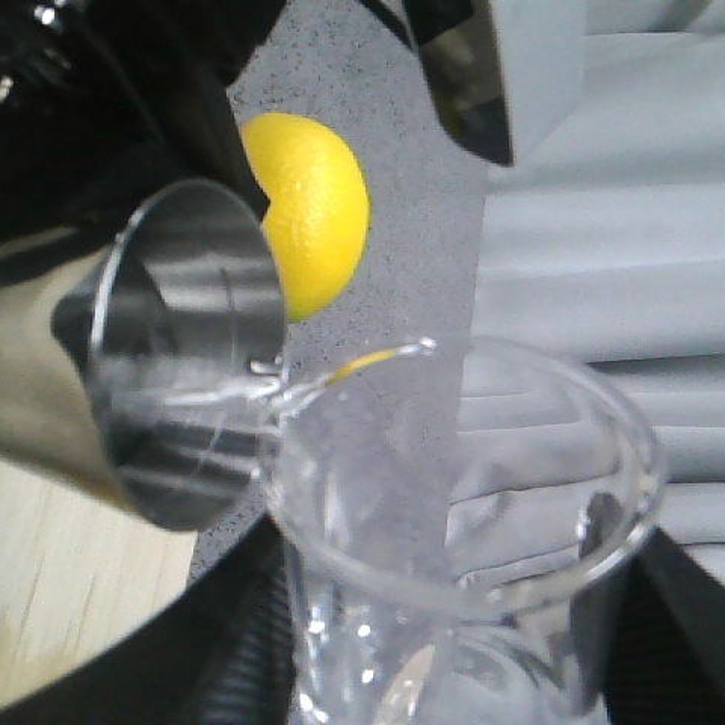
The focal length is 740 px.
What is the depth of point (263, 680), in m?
0.09
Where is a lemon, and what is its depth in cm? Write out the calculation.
Pixel: (307, 169)
Endpoints: (291, 115), (336, 295)
Size in pixels = sqrt((336 - 291)^2 + (295 - 115)^2) = 186 px
Physical size: about 7.3 cm
Depth = focal length * physical size / size in pixels = 740 * 7.3 / 186 = 29.0 cm
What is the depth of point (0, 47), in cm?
12.0
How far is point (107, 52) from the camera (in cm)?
13.3
